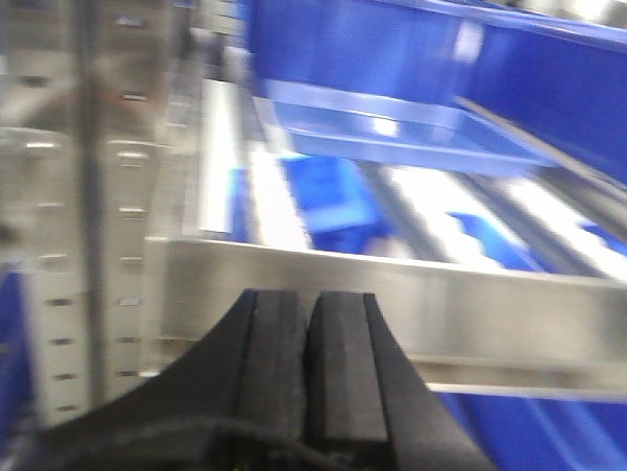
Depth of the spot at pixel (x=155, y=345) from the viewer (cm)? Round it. 31 cm or so.
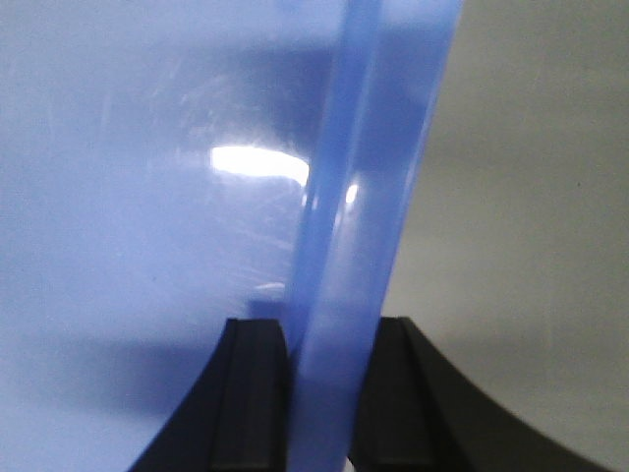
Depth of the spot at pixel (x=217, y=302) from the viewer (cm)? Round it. 15 cm or so.
